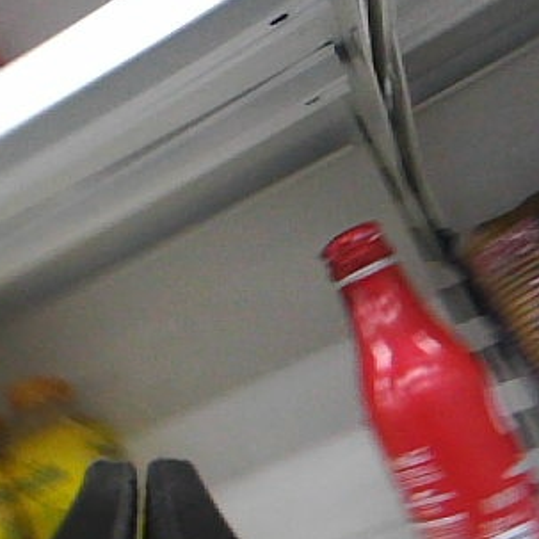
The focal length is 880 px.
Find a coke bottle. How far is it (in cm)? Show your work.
Pixel: (443, 438)
Edge pixels: (387, 461), (501, 411)
Size in pixels = √((501 - 387)² + (461 - 411)²) = 124 px
Physical size ≈ 5.1 cm
Depth = focal length · physical size / size in pixels = 880 · 5.1 / 124 = 36.2 cm
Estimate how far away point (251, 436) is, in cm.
66.1
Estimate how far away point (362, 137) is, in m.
0.66
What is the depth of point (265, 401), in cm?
66.0
